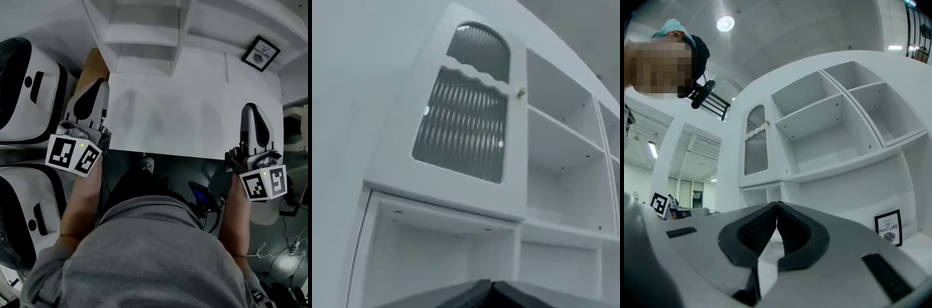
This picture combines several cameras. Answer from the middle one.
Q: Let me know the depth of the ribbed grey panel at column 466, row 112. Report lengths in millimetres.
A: About 422 millimetres.
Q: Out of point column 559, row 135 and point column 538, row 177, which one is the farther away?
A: The farther one is point column 538, row 177.
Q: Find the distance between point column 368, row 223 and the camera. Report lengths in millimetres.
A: I'd say 273 millimetres.
